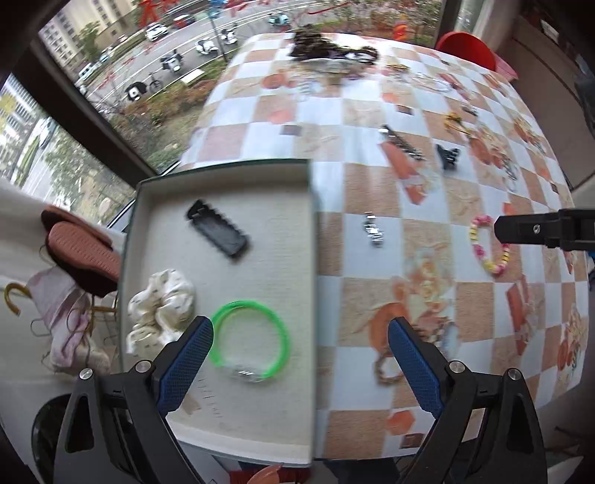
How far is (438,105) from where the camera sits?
0.898 feet

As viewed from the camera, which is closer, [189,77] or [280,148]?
[280,148]

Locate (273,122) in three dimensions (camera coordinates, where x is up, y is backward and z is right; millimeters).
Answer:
(179, -274, -35)

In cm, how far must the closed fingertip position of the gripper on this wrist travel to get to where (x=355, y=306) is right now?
9.7

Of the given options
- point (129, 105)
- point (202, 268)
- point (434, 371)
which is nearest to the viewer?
point (434, 371)

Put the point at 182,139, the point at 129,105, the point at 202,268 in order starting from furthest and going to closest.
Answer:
the point at 129,105
the point at 182,139
the point at 202,268

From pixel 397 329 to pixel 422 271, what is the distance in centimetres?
14.0

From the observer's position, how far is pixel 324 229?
9.12 inches

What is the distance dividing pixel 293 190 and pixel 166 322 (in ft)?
0.622

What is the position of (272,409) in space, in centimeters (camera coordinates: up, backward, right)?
(-15.1, -18.5, -2.6)

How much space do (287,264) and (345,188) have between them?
4.13 inches

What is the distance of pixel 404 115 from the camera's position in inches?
10.57

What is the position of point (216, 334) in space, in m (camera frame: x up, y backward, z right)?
(-0.079, -0.206, -0.082)

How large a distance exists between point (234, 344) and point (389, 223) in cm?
20.0

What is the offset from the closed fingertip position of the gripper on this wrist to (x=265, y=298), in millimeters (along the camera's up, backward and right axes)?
(-7, -82, -32)

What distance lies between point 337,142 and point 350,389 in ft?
0.917

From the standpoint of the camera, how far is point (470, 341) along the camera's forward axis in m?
0.186

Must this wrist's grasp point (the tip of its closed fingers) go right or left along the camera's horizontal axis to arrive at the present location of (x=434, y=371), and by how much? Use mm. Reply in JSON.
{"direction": "right", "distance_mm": 49}

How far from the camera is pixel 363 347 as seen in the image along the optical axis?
19.9cm

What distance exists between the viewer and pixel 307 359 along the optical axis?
19.7cm

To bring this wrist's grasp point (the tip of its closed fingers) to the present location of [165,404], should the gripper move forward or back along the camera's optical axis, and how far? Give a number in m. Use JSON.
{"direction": "back", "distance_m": 0.075}

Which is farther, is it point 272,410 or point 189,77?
point 189,77

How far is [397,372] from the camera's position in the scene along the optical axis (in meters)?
0.189

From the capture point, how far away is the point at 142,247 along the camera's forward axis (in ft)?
0.773

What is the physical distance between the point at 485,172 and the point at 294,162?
0.905ft

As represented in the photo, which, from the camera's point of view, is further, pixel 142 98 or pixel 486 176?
pixel 142 98

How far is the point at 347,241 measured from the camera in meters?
0.227
